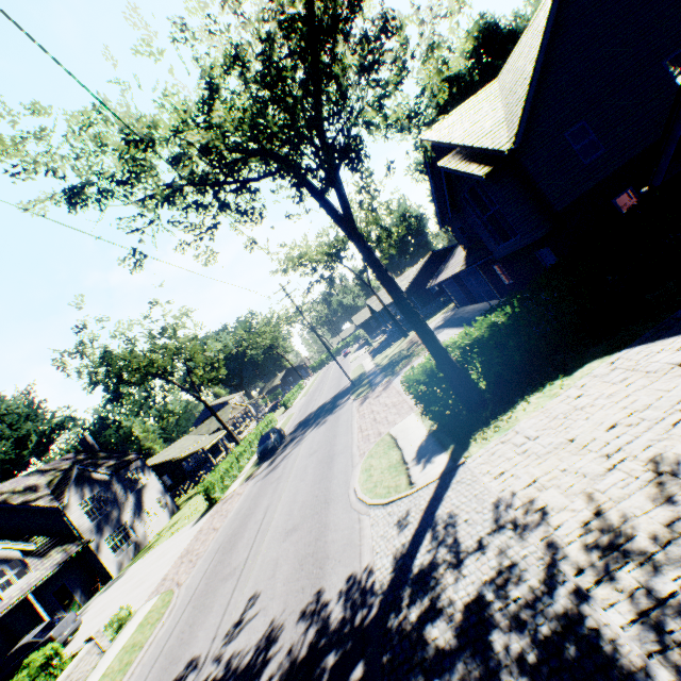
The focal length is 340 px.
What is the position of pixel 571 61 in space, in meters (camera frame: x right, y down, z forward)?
(9.92, -11.97, 14.59)

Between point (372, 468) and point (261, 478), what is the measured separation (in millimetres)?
13801

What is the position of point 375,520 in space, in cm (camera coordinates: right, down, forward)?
(96, 501, 945)

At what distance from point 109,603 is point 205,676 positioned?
17.6m

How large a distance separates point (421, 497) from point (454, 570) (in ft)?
9.00

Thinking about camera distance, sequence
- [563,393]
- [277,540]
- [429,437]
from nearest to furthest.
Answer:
1. [563,393]
2. [429,437]
3. [277,540]

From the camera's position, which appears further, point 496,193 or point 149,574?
point 149,574

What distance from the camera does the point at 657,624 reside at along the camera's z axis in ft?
12.6

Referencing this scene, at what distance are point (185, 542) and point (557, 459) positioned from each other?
22.7 metres

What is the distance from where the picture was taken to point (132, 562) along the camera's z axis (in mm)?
26953

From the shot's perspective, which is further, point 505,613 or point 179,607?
point 179,607

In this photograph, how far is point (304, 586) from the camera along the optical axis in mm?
8836

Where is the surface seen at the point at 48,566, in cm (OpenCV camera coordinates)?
(-1965, 1521, 2291)

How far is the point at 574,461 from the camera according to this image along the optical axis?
6.74 m

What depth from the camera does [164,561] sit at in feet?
67.7

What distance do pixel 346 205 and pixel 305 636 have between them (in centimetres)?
1163

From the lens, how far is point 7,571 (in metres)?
21.0

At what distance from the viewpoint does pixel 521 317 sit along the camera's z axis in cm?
1156

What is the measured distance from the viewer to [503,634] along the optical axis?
4.71 m

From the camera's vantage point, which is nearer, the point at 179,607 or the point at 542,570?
the point at 542,570

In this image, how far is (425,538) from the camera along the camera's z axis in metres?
7.43

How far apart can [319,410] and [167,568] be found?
17.9 meters

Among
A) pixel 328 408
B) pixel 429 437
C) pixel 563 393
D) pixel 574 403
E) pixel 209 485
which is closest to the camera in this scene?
pixel 574 403
